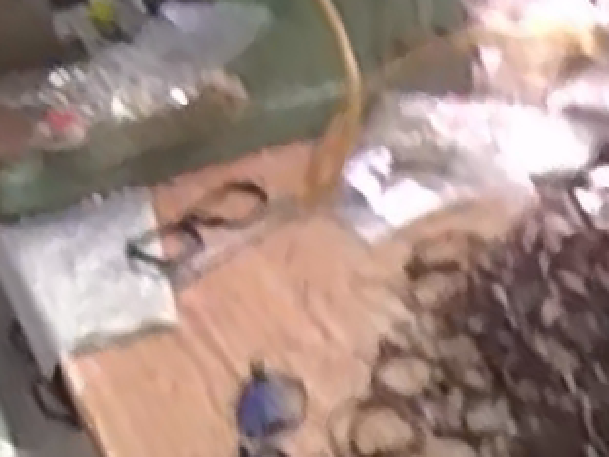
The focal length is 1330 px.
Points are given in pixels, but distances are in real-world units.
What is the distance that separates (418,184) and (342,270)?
0.173m

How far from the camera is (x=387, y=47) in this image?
1437 millimetres

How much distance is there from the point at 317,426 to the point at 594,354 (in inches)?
8.46

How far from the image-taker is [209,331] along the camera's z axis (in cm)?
109.1

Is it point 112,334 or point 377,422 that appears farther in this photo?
point 112,334

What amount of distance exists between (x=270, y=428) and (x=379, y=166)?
0.411 m

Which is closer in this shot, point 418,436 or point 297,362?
point 418,436

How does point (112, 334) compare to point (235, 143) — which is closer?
point (112, 334)

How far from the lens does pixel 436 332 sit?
3.457 ft

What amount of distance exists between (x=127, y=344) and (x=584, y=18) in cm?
73.7

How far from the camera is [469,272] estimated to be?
110.0cm

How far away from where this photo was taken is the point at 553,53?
1505 mm

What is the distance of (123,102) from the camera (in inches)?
50.42

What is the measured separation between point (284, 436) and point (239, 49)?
0.491 meters

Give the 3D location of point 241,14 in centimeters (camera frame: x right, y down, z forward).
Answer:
(-6.1, -20.8, 129.0)

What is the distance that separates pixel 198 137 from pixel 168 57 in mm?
90

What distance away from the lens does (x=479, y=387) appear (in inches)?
38.16

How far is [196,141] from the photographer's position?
1330 millimetres

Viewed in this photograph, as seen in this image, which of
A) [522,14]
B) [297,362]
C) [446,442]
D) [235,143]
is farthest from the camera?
[522,14]

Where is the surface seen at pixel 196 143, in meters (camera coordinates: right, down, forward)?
(-0.107, -0.085, 1.333)

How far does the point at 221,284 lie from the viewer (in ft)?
3.766

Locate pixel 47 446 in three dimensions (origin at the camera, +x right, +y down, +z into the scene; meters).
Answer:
(-0.275, 0.234, 1.456)

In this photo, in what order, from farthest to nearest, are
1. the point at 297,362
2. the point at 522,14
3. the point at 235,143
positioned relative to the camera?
the point at 522,14 → the point at 235,143 → the point at 297,362
